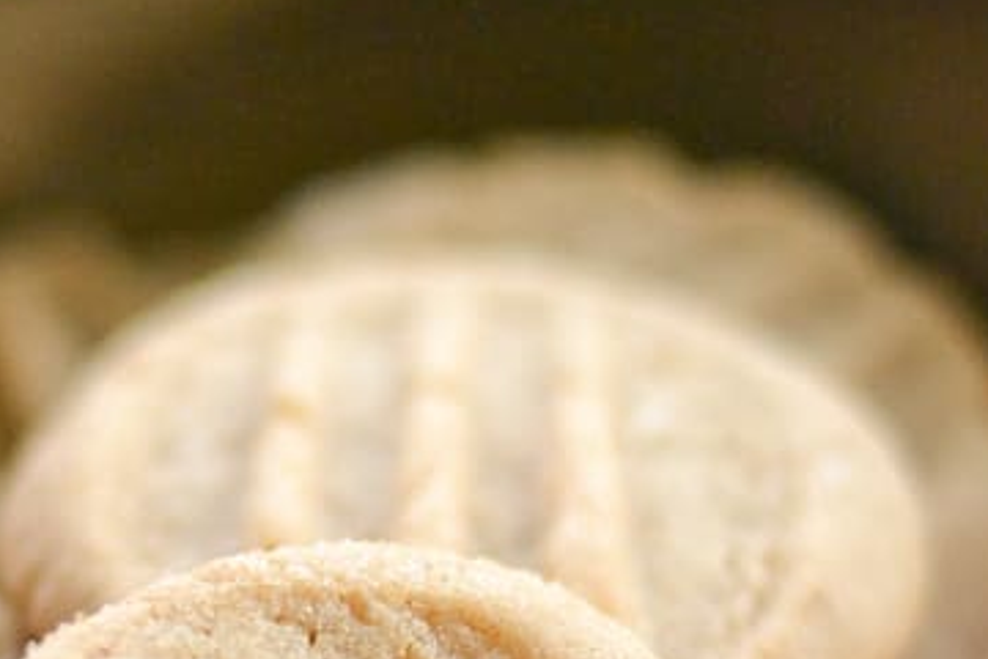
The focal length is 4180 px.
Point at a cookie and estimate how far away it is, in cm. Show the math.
Pixel: (495, 468)
Endpoints: (67, 402), (915, 534)
Apparent span = √((915 − 67)² + (534 − 402)²) = 858 px
Real span ≈ 5.8 cm
Depth = focal length × real span / apparent span = 4180 × 5.8 / 858 = 28.3 cm
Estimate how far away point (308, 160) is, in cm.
34.3
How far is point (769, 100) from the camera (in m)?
0.333
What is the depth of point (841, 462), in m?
0.284
